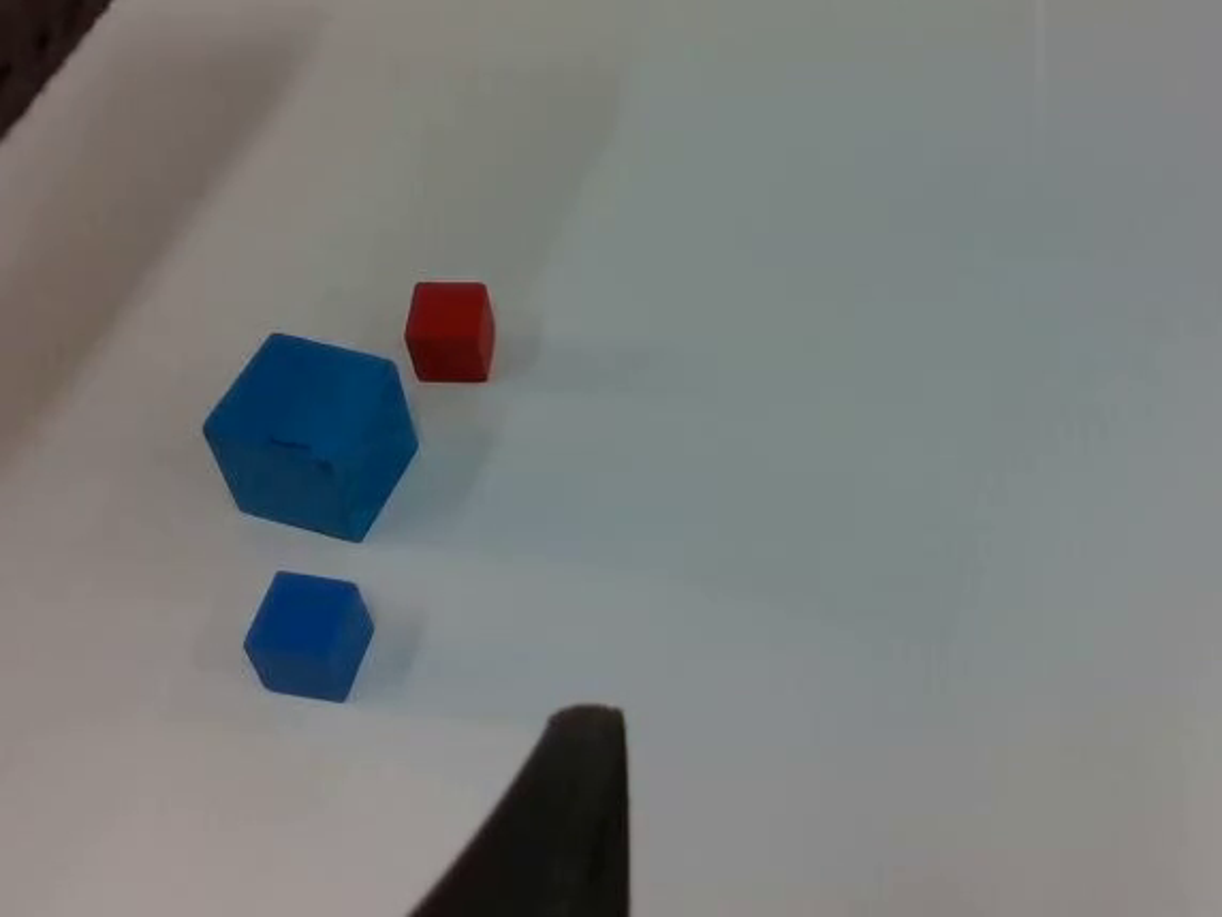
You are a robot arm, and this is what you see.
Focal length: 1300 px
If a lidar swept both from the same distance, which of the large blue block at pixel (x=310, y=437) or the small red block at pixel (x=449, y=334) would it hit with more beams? The large blue block
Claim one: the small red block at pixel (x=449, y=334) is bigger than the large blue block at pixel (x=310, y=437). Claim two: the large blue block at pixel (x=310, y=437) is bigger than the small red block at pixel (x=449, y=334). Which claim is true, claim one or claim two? Claim two
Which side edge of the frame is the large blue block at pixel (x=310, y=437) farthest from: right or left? Right
